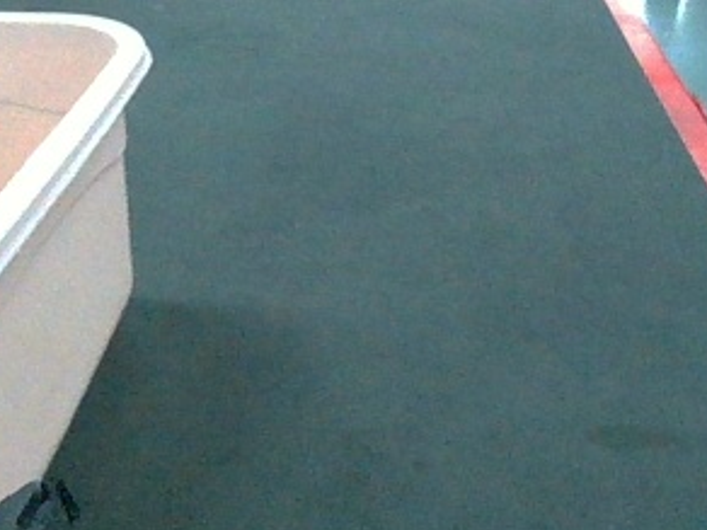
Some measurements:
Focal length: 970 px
> Quick sanity check: point (61, 182) more than 0.8 metres out from the camera? True or false?
false
> Estimate depth: point (161, 519). [m] No need to be exact.
It's roughly 0.39 metres from the lens.
> Need the closer of point (562, 477) and point (514, 216) to the camera.
That would be point (562, 477).
> What's the distance from my viewpoint to point (507, 369) (m)? No need to be exact.
Around 0.48 metres.
